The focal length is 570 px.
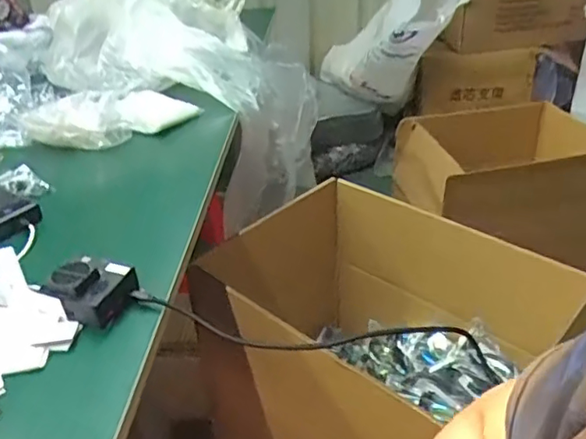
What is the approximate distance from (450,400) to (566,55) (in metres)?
1.86

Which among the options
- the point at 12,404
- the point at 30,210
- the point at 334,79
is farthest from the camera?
the point at 334,79

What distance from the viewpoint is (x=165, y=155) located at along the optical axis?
41.08 inches

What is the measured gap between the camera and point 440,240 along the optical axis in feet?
3.11

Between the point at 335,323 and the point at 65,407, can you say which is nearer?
the point at 65,407

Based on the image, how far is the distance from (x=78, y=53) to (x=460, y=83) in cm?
175.7

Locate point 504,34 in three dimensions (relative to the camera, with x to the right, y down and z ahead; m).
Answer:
(0.886, -0.775, 2.384)

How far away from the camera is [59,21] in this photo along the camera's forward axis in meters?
1.24

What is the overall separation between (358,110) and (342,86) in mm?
145

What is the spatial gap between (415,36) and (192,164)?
125.5cm

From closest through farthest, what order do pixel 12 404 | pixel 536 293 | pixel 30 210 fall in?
pixel 12 404
pixel 30 210
pixel 536 293

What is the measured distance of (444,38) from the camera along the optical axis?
6.959 ft

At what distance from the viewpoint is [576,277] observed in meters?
0.86

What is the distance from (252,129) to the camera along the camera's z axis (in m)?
1.15

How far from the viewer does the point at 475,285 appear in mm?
955

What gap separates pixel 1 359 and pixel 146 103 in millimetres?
672

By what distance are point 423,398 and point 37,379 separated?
615 millimetres

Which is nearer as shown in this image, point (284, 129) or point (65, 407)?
point (65, 407)

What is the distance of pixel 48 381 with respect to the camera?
20.70 inches

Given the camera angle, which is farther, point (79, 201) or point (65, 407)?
point (79, 201)

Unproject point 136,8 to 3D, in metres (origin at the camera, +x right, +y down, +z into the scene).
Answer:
(-0.333, -0.449, 1.212)

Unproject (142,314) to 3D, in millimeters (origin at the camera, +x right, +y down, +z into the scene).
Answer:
(-158, 99, 595)

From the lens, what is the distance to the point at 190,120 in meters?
1.03
